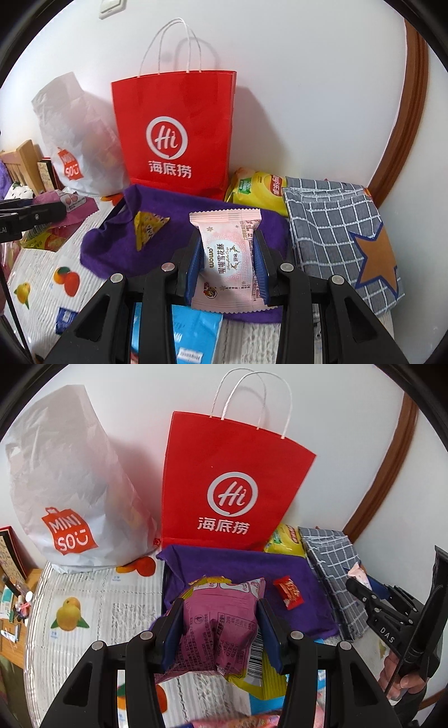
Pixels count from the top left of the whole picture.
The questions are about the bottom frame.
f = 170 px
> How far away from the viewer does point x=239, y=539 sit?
The range from the camera to point x=239, y=539 is 33.9cm.
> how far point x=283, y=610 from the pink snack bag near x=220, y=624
Point x=283, y=610 and the pink snack bag near x=220, y=624 are 26.5cm apart.
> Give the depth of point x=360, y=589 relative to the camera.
In camera coordinates, point x=360, y=589 has a depth of 15.7cm.
